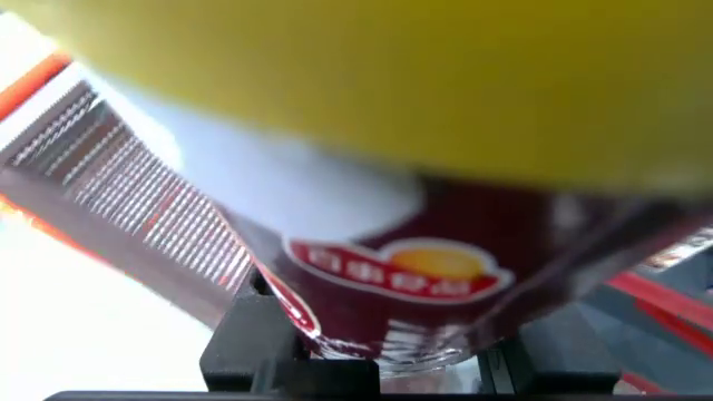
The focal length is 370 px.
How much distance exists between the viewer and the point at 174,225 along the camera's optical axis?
45.0 cm

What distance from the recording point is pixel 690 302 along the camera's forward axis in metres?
0.658

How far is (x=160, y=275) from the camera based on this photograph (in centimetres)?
40.4

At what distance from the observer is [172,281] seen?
15.93 inches

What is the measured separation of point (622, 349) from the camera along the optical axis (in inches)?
37.34

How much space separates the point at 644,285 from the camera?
65.8 centimetres

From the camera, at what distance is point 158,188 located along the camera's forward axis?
1.549 feet

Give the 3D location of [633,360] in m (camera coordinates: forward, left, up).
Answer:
(0.940, -0.724, -0.405)

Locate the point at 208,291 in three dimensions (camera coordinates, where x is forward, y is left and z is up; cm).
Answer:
(40.4, 16.4, -9.6)

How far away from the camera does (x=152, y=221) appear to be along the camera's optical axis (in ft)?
1.482

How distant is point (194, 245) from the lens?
43.8cm
